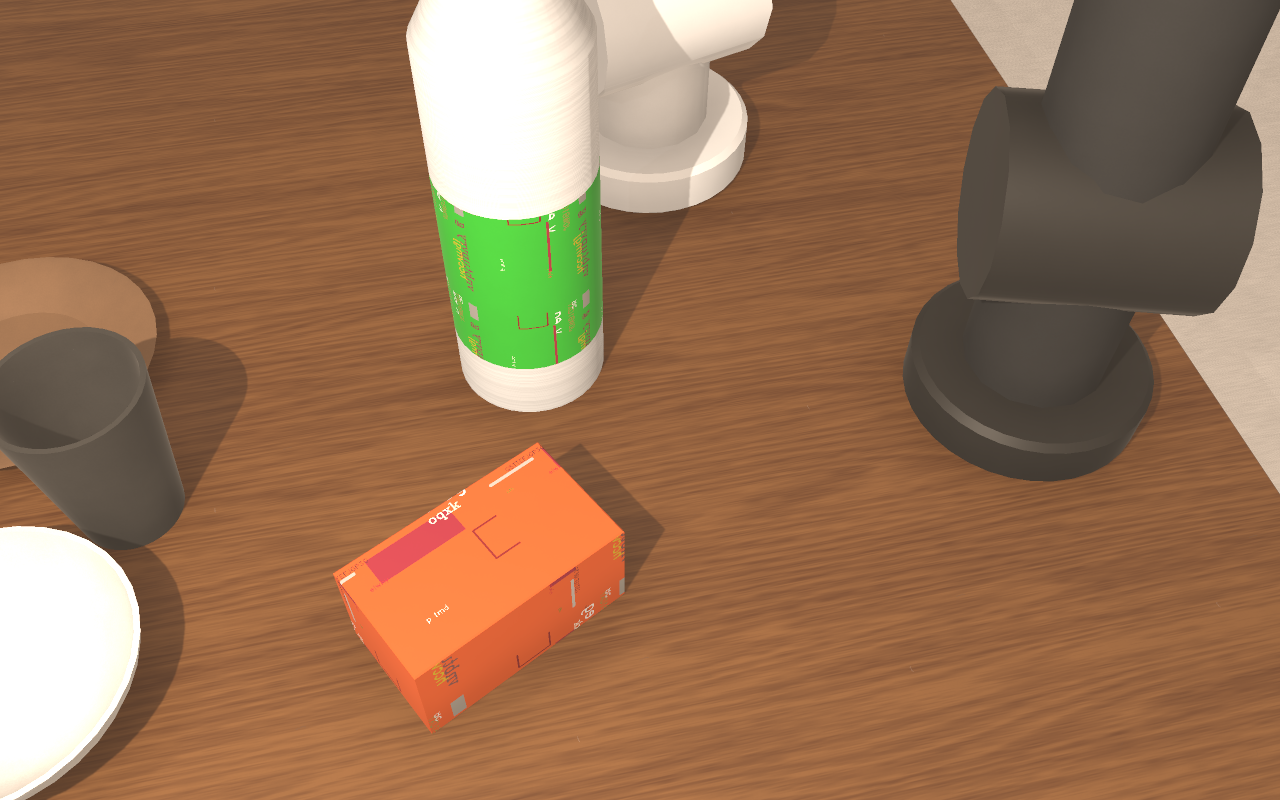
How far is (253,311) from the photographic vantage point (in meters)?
0.747

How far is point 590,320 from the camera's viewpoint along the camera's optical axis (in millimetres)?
668

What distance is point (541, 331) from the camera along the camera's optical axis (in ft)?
2.117

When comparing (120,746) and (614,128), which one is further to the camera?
(614,128)

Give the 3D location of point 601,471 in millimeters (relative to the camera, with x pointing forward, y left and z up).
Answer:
(674, 22, -41)

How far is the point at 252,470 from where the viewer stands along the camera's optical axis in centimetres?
67.2

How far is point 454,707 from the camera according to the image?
57.3 cm

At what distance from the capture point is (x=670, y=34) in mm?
710

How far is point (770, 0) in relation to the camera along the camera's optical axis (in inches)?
28.77

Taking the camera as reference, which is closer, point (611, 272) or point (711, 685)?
point (711, 685)

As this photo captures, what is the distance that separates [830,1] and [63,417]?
66.6cm

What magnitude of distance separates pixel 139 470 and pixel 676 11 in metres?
0.399

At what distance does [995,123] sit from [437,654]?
37.0 cm

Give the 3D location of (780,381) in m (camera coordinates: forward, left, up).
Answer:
(0.716, -0.086, 0.011)

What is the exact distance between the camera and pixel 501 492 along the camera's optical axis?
58.8 cm

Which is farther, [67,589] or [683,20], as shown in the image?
[683,20]

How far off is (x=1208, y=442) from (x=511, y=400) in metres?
0.411

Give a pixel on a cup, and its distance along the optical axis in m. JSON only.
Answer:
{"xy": [72, 405], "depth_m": 0.623}
